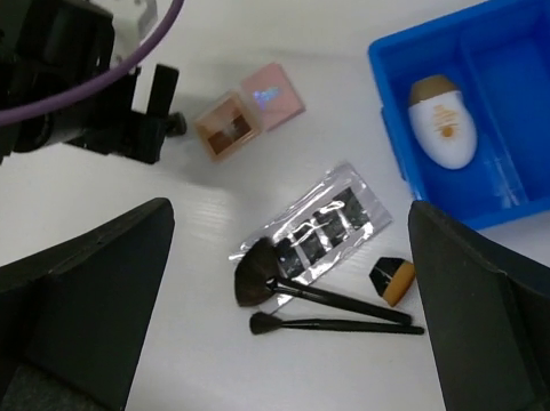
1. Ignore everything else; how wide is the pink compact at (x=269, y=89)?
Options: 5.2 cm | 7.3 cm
5.2 cm
